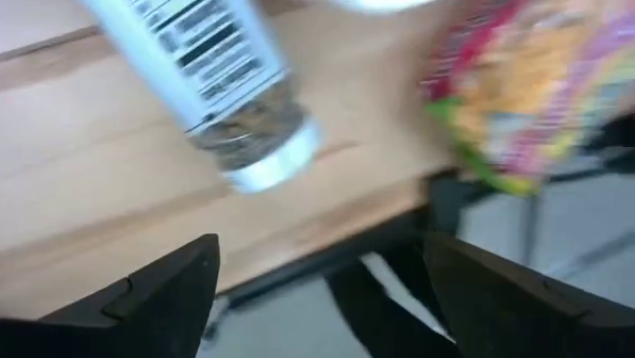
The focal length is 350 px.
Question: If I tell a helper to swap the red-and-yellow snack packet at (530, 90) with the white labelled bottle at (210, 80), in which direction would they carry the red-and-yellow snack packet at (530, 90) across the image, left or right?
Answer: Left.

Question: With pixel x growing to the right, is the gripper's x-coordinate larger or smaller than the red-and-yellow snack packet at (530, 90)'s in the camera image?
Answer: Smaller.

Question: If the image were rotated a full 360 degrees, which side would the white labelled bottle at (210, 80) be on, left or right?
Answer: Left.

